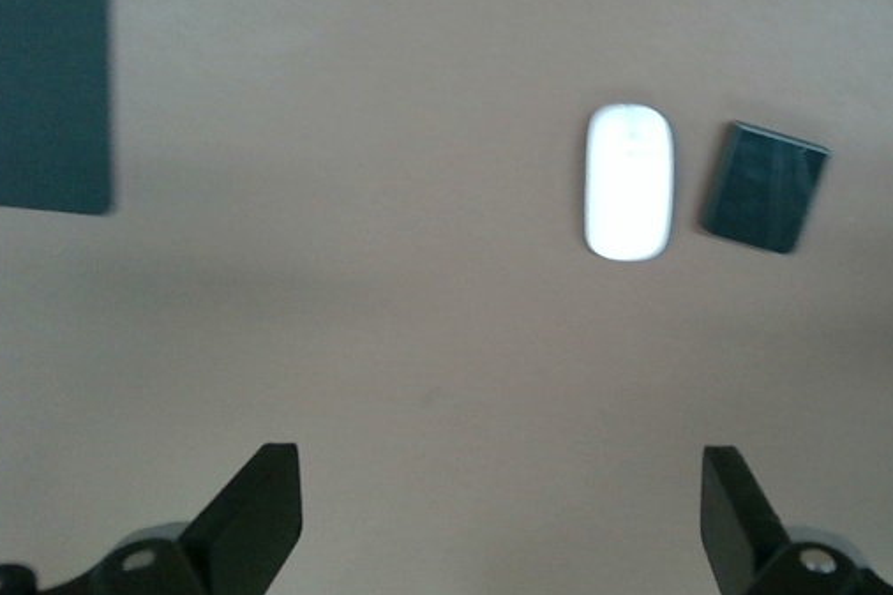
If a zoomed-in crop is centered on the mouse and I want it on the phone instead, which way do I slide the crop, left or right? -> Right.
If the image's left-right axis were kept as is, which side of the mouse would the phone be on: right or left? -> Right.
